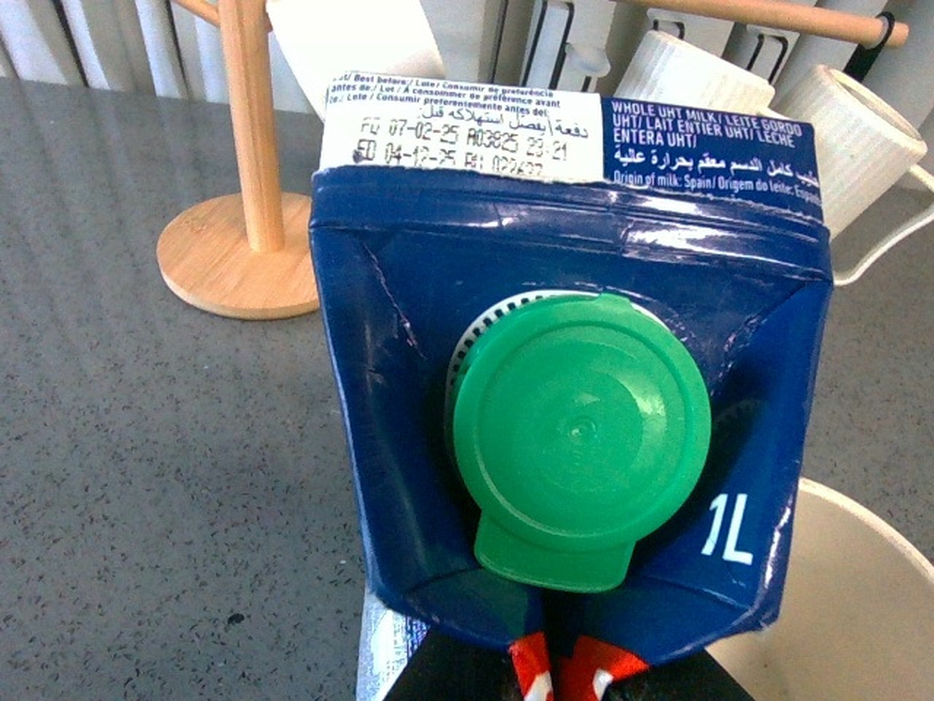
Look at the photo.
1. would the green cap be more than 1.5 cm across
Yes.
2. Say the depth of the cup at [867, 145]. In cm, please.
29.2
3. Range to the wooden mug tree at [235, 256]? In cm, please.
35.2
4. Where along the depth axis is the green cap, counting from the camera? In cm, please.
6.7
